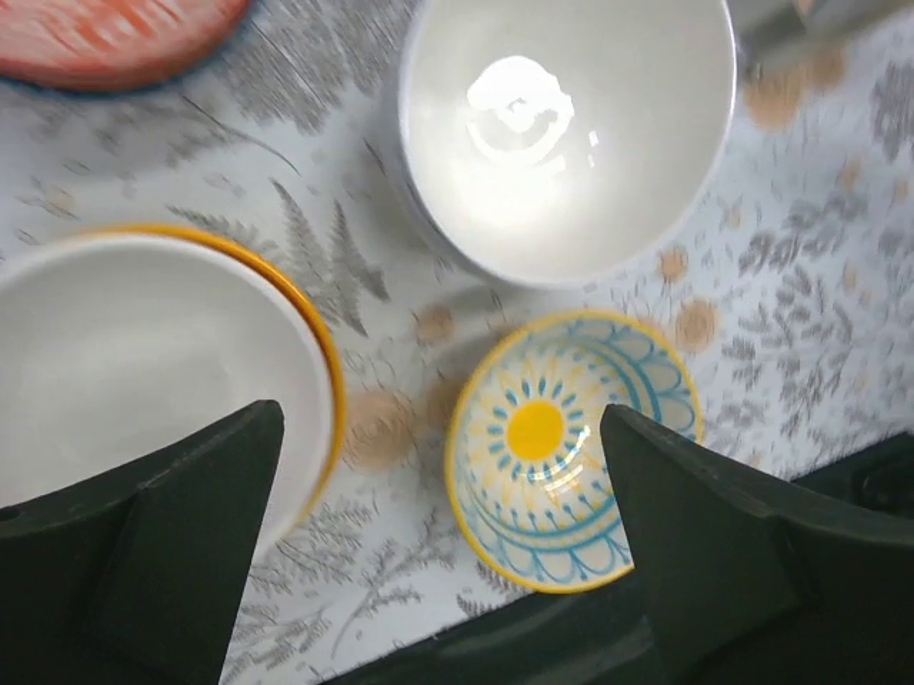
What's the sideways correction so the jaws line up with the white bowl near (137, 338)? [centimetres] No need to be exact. It's 12 centimetres to the left.
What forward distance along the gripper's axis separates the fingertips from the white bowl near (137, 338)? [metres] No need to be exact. Close to 0.06 metres.
